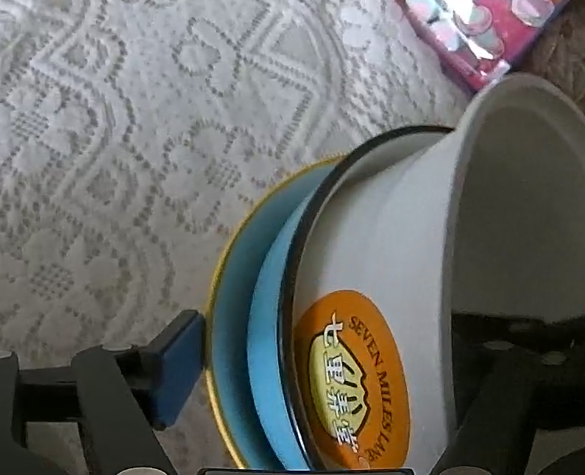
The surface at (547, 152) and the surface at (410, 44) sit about 0.183 metres from each other.
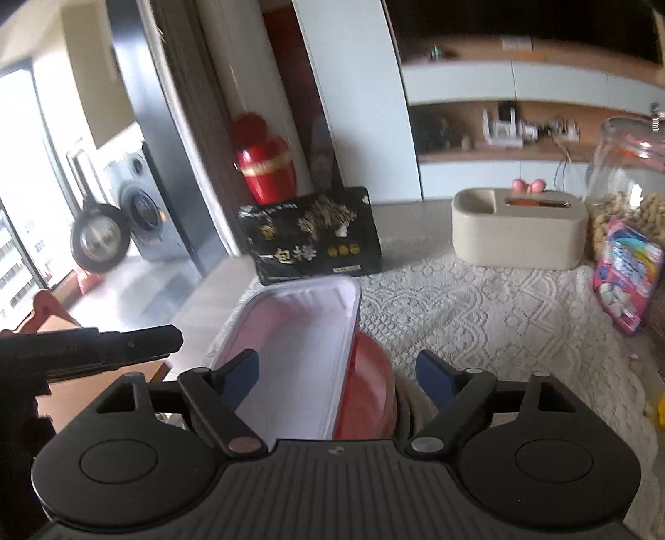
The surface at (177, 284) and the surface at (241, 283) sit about 0.503 metres from each other.
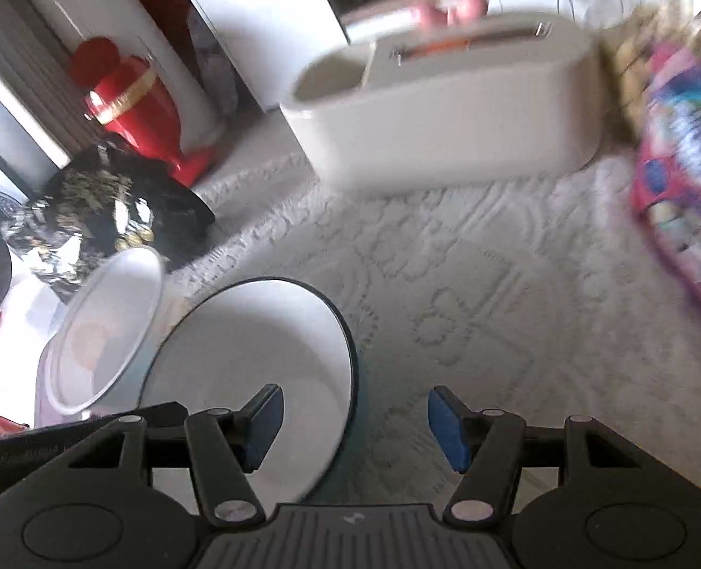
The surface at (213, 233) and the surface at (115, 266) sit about 0.119 metres from each other.
